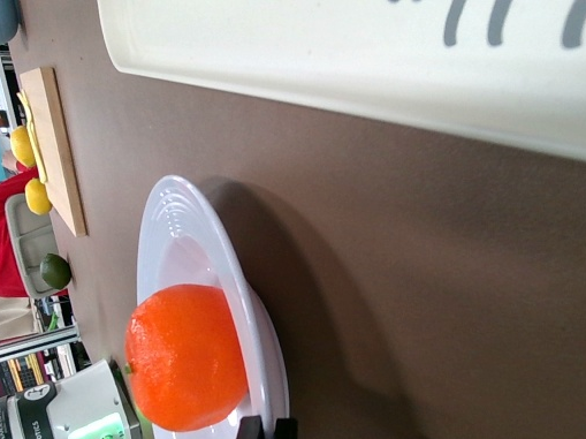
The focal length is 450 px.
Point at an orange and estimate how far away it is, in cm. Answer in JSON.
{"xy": [183, 348], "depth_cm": 18.7}
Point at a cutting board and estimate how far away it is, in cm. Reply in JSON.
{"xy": [37, 81], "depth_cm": 65.5}
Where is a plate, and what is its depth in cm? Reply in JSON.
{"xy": [185, 248], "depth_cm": 23.2}
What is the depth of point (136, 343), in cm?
19.8
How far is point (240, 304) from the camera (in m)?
0.157
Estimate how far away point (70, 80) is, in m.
0.515
